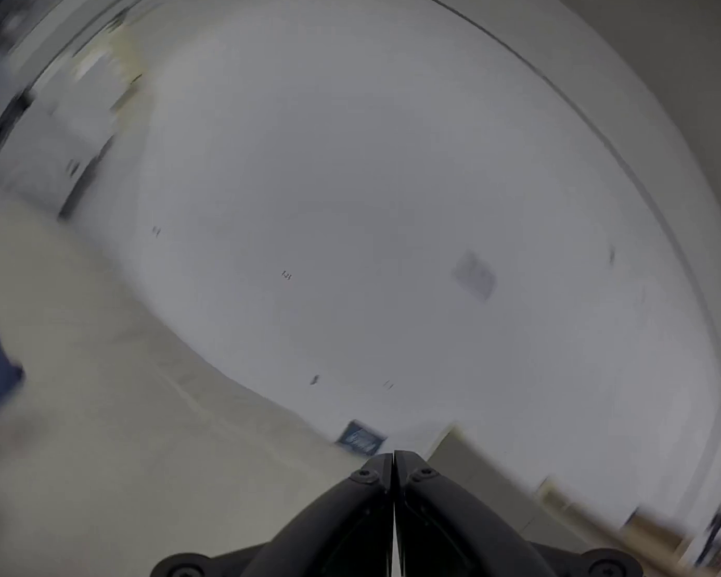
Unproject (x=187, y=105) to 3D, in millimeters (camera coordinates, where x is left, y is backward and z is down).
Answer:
(930, -1223, -982)

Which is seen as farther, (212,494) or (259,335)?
(259,335)

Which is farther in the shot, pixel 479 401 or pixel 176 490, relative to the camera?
pixel 479 401

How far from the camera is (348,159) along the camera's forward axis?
1.28 m

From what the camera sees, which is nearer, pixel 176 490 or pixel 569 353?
pixel 176 490

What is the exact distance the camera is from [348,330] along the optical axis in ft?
3.94

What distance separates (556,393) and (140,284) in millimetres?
2142

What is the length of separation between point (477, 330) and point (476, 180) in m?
0.75

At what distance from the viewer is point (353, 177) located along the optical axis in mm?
1273

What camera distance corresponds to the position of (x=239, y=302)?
116.1 cm

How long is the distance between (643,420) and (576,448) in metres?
0.86

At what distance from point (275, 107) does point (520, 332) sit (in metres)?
1.64

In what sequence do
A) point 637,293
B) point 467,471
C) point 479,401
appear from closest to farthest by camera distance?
point 467,471
point 479,401
point 637,293

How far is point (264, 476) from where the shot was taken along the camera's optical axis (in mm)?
580

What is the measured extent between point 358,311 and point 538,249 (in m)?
0.99

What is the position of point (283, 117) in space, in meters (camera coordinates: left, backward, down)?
(0.387, -1.267, -0.824)

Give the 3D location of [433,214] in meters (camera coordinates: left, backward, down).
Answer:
(-0.324, -1.298, -0.342)

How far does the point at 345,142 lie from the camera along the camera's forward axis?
4.218 feet

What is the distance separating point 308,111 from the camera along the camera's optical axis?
4.208 feet

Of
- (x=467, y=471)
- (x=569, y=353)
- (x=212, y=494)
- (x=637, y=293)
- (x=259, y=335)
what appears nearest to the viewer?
(x=212, y=494)

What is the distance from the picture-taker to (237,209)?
3.940 feet

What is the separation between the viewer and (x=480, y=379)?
4.085 ft

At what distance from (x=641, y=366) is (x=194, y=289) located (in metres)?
2.76
